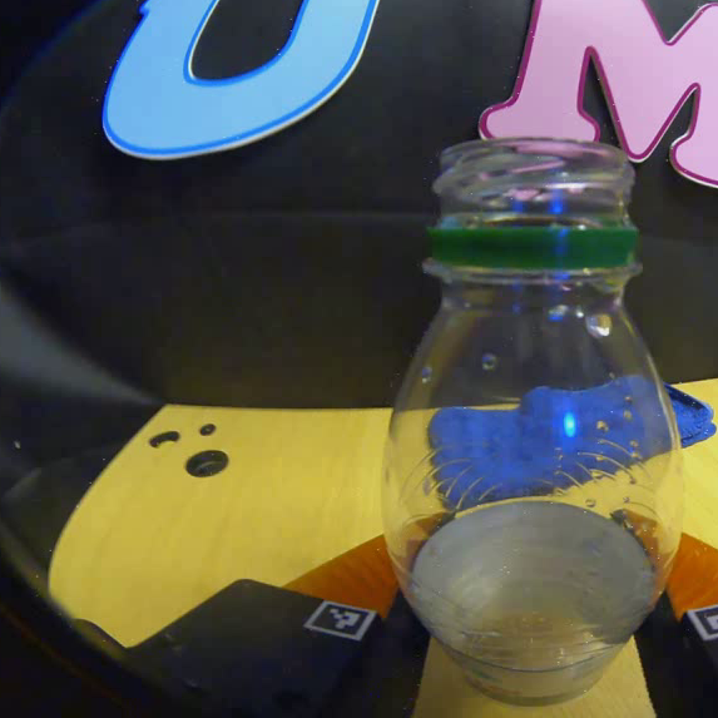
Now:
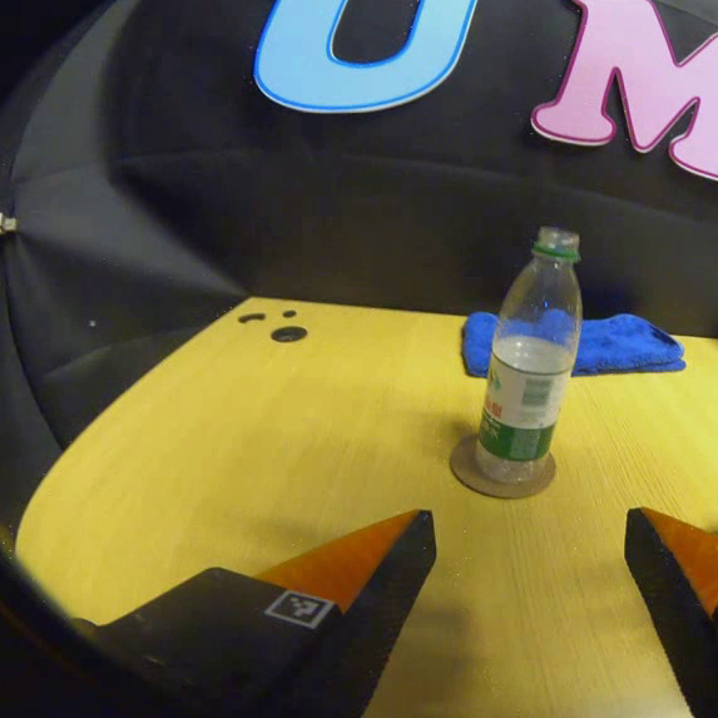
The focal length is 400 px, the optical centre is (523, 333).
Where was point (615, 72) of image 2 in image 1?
[590, 53]
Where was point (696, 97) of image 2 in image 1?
[694, 83]
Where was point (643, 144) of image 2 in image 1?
[637, 151]
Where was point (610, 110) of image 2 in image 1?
[590, 107]
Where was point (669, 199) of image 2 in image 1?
[670, 222]
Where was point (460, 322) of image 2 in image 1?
[425, 418]
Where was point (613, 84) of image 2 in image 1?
[589, 70]
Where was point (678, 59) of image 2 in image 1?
[667, 35]
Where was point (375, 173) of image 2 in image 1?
[268, 232]
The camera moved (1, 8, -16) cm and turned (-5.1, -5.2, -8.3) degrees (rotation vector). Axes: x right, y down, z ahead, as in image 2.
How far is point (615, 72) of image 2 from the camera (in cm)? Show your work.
In image 1: (590, 53)
Lens distortion: too large to triangulate
Depth by eye: about 42.2 cm
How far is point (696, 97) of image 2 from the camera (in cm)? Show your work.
In image 1: (694, 83)
Lens distortion: too large to triangulate
Depth by eye: about 44.8 cm
